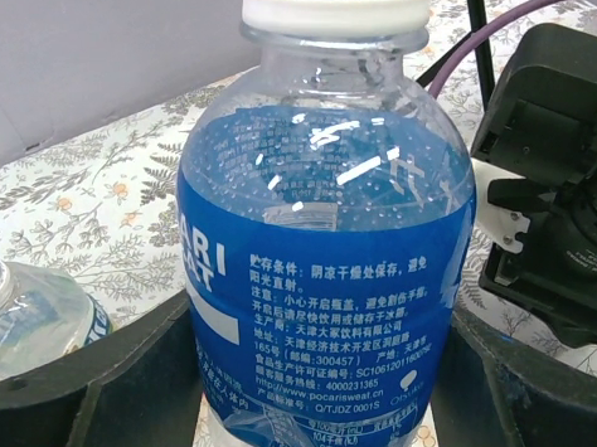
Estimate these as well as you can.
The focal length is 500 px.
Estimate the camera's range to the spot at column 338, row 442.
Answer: The spot at column 338, row 442 sits about 106 millimeters away.
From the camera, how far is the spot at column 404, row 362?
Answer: Around 98 millimeters.
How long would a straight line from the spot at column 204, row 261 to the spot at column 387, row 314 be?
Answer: Estimated: 35 millimeters.
